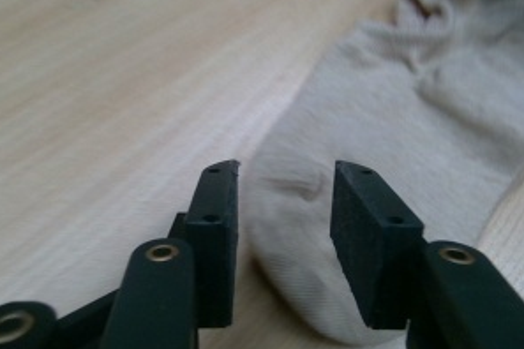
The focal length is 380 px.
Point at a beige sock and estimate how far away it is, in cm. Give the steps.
Location: (424, 101)
Edges: (307, 79), (491, 213)
Span in pixels = √((491 − 307)² + (213 − 79)²) = 228 px
True span ≈ 8.3 cm
Depth = focal length × true span ÷ span in pixels = 380 × 8.3 ÷ 228 = 13.8 cm
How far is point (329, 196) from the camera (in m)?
0.12
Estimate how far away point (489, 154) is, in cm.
13.7
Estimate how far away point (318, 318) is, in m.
0.11
